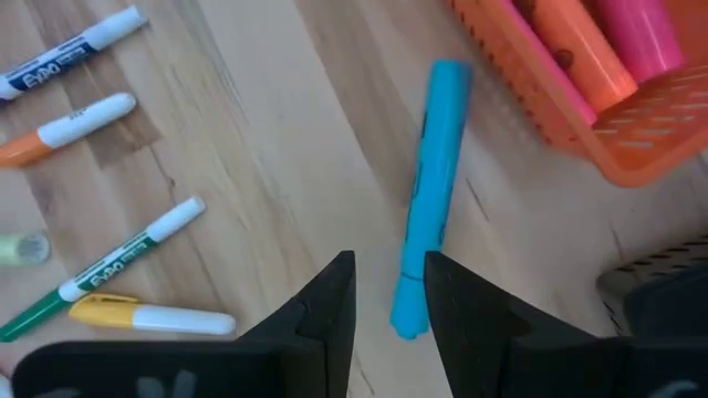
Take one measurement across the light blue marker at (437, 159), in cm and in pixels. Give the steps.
Physical span ≈ 12.1 cm
Endpoints: (409, 339), (454, 60)
Span in the image = √((454 − 409)² + (339 − 60)²) = 283 px
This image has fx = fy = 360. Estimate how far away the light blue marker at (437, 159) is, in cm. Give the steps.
Depth = focal length × physical span / span in the image = 360 × 12.1 / 283 = 15.4 cm
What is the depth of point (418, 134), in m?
0.165
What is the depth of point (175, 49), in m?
0.180
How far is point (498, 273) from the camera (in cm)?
16.3
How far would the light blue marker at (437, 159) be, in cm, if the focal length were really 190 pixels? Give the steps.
Depth = focal length × physical span / span in the image = 190 × 12.1 / 283 = 8.1 cm
